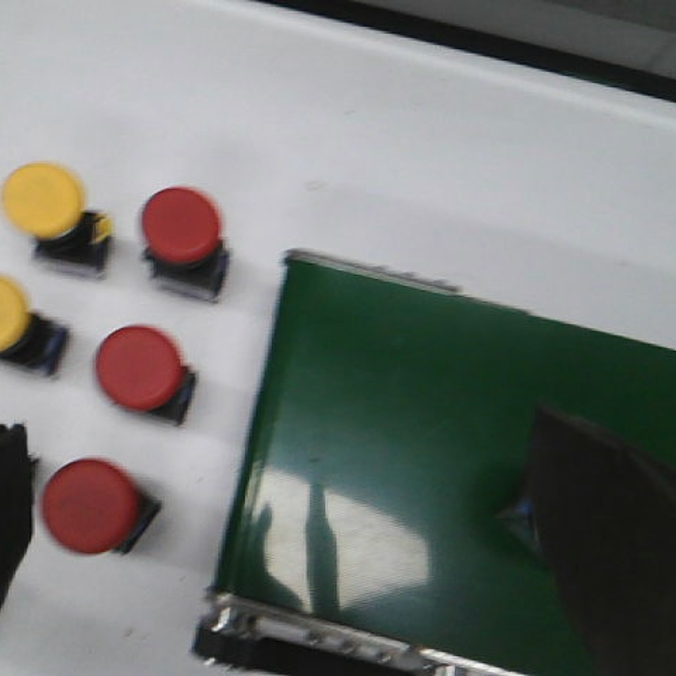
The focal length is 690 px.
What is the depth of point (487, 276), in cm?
38.8
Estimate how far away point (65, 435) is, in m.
0.353
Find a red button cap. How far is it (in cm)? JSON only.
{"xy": [140, 369], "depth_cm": 29.0}
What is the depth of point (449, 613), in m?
0.275
